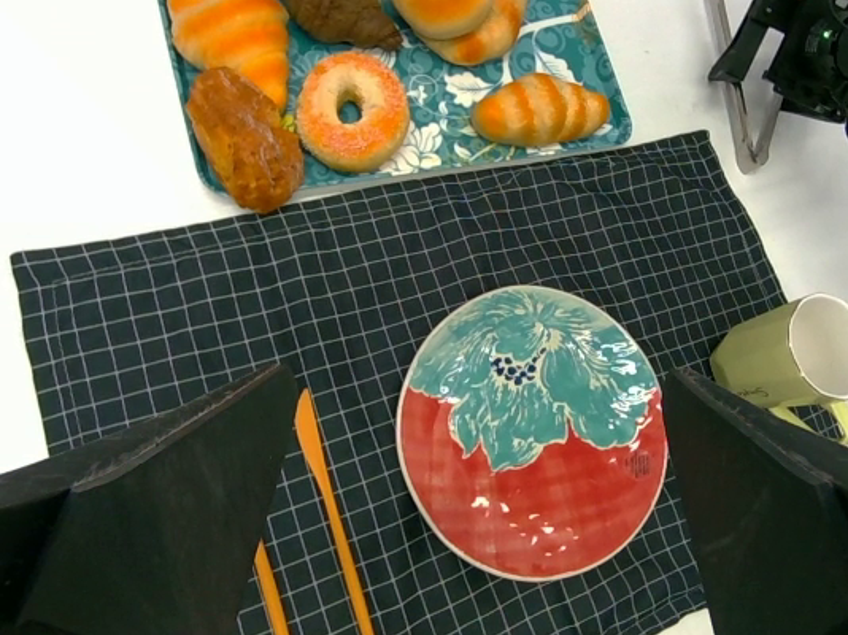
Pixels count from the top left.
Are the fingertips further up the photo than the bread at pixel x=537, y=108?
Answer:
no
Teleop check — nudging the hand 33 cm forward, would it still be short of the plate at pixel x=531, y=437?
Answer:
no
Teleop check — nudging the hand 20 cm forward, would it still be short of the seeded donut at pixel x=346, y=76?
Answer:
yes
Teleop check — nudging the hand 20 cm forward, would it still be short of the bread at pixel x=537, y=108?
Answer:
yes
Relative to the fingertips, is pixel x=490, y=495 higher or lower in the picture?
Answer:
lower
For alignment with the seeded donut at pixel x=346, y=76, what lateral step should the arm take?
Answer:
left 11.5 cm
